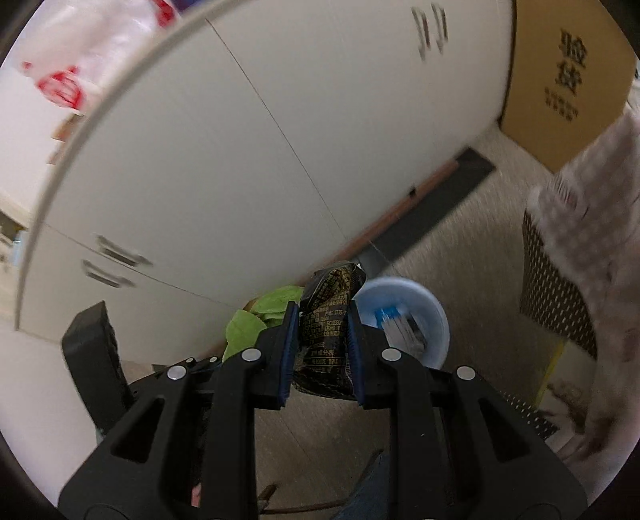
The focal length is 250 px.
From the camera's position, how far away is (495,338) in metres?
0.587

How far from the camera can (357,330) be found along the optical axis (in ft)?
0.314

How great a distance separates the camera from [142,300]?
45.7cm

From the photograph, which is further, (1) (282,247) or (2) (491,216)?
(2) (491,216)

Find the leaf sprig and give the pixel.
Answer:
(260, 320)

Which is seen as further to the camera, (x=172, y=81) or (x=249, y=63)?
(x=249, y=63)

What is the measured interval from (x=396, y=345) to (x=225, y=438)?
0.667m

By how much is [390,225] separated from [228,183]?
0.602 metres

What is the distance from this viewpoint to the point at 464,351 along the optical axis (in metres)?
0.610

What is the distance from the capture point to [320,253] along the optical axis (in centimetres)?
75.9

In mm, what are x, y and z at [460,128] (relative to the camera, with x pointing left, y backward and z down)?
(-466, -664, -399)

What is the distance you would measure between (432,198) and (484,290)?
37.7 centimetres

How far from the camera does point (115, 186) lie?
0.258 meters

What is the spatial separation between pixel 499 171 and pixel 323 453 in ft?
4.004

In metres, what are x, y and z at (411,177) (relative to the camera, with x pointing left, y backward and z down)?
(-0.282, -0.721, -0.222)

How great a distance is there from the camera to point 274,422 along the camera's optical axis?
70.2cm

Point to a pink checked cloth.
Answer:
[592, 224]

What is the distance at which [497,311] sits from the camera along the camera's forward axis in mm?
614
